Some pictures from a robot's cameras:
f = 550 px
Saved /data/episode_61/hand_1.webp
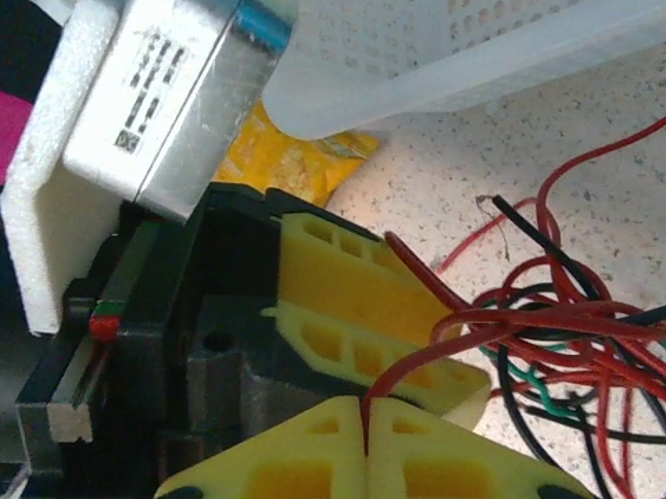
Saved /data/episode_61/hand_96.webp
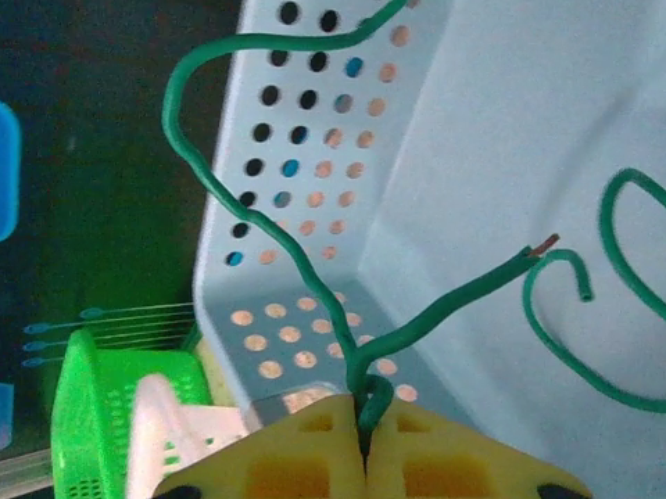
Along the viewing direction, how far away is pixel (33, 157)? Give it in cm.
29
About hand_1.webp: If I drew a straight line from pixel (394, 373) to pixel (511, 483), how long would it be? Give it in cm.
4
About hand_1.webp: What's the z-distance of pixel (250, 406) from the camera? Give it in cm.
11
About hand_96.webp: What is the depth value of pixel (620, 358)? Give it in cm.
16
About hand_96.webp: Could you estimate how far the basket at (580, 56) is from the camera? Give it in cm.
16
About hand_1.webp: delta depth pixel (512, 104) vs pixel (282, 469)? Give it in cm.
20
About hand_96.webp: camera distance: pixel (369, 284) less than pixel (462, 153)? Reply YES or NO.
NO.
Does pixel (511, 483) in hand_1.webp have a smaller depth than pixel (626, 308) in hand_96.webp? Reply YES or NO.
YES.
